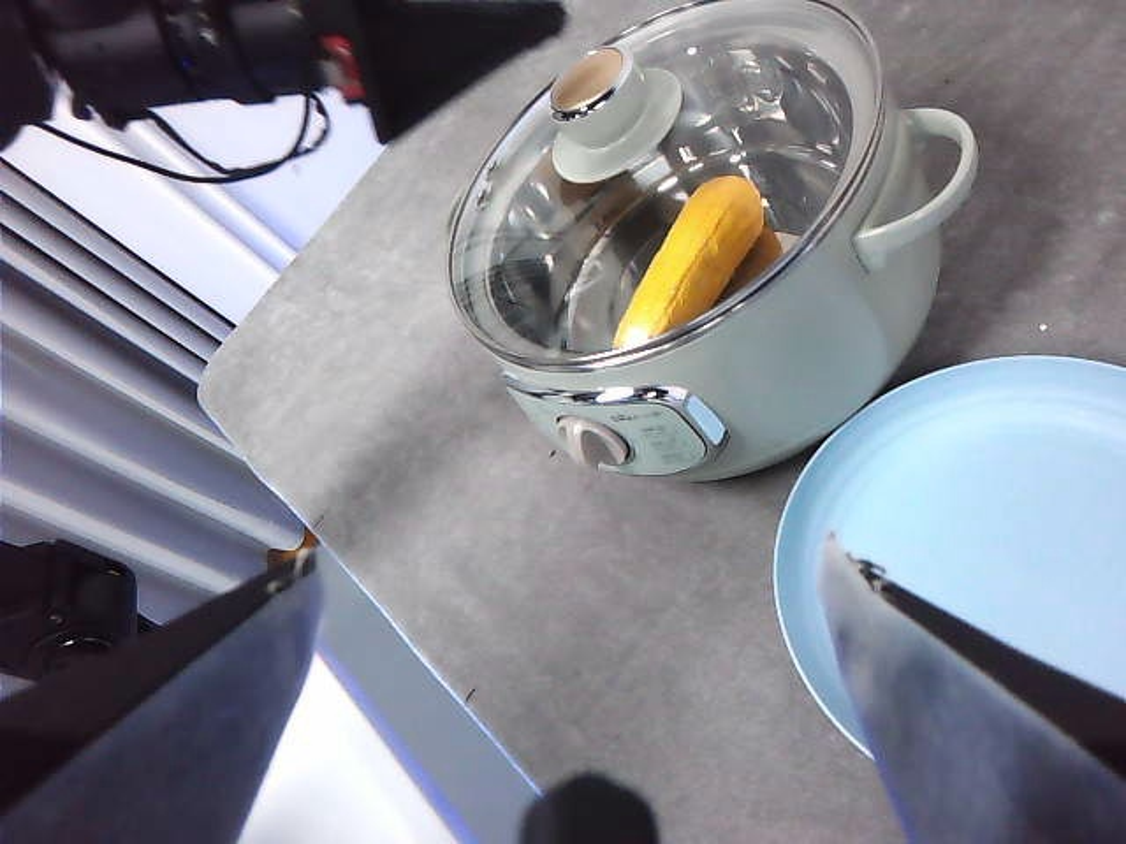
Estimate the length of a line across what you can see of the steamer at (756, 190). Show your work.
Physical span: about 23.2 cm
Edge pixels: (535, 422), (880, 61)
Apparent span = sqrt((880 - 535)^2 + (422 - 61)^2) = 499 px
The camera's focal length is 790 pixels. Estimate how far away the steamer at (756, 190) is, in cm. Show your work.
Depth = focal length * physical span / apparent span = 790 * 23.2 / 499 = 36.7 cm
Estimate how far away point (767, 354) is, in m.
0.354
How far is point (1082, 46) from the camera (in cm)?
47.6
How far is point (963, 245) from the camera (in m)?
0.448
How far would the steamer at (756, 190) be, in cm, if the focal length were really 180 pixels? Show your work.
Depth = focal length * physical span / apparent span = 180 * 23.2 / 499 = 8.4 cm
